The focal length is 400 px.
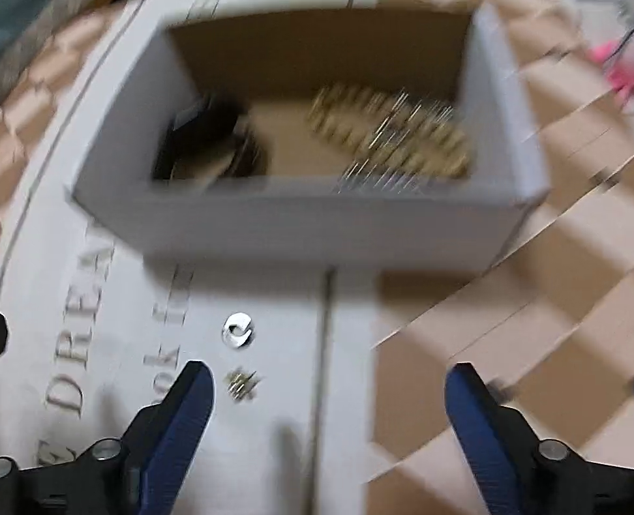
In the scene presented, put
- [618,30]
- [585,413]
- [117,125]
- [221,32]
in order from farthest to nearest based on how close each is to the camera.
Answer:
[618,30], [221,32], [117,125], [585,413]

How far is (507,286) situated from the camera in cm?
17.5

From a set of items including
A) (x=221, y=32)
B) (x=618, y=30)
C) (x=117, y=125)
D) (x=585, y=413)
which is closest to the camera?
(x=585, y=413)

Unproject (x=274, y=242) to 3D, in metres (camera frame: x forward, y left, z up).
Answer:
(0.168, 0.018, 0.006)

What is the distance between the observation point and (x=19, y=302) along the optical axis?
0.207 m

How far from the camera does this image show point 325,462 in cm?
15.4

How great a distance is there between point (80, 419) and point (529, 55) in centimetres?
37.2

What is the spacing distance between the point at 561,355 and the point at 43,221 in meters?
0.318

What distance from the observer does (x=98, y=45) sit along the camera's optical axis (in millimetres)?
317

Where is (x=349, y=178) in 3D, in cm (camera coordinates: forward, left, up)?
(20.7, -1.7, 4.1)

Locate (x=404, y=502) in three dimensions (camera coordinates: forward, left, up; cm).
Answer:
(14.3, -3.6, -10.2)

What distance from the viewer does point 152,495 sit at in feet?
0.224

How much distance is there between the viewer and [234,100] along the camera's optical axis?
8.10 inches

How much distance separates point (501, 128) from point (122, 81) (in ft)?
0.569

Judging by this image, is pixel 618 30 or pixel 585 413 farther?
pixel 618 30

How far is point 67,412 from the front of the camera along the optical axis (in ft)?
0.574

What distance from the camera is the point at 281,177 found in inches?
8.41

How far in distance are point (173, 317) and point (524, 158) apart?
0.170m

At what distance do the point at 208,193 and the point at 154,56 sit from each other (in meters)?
0.115

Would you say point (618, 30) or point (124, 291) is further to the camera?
point (618, 30)

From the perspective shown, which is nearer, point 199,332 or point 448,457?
point 448,457

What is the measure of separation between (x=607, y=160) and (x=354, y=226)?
0.586ft

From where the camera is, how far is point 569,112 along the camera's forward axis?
214 mm
